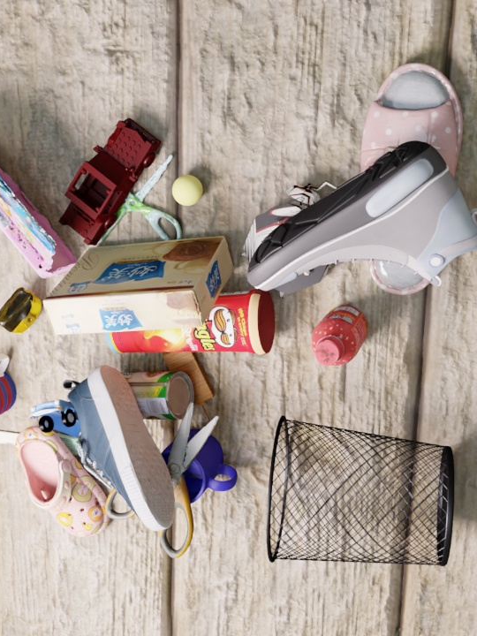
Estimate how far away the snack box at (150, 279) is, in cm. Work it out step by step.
Opposite edges: (48, 293), (229, 278)
Actual span across the line of sight: about 23.5 cm
Span in pixels = sqrt((229 - 48)^2 + (293 - 278)^2) = 182 px
Focal length: about 810 px
Depth = focal length * actual span / span in pixels = 810 * 23.5 / 182 = 104.6 cm
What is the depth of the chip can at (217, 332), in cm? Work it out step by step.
Opposite edges: (107, 334), (274, 336)
Actual span across the line of sight: about 22.3 cm
Span in pixels = sqrt((274 - 107)^2 + (336 - 334)^2) = 167 px
Depth = focal length * actual span / span in pixels = 810 * 22.3 / 167 = 108.2 cm
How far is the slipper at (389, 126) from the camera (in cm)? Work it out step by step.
Opposite edges: (426, 64), (381, 289)
Actual span across the line of sight: about 27.3 cm
Span in pixels = sqrt((426 - 381)^2 + (289 - 64)^2) = 229 px
Depth = focal length * actual span / span in pixels = 810 * 27.3 / 229 = 96.6 cm
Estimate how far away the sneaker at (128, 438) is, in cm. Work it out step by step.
Opposite edges: (90, 374), (163, 530)
Actual span across the line of sight: about 22.5 cm
Span in pixels = sqrt((163 - 90)^2 + (530 - 374)^2) = 172 px
Depth = focal length * actual span / span in pixels = 810 * 22.5 / 172 = 106.0 cm
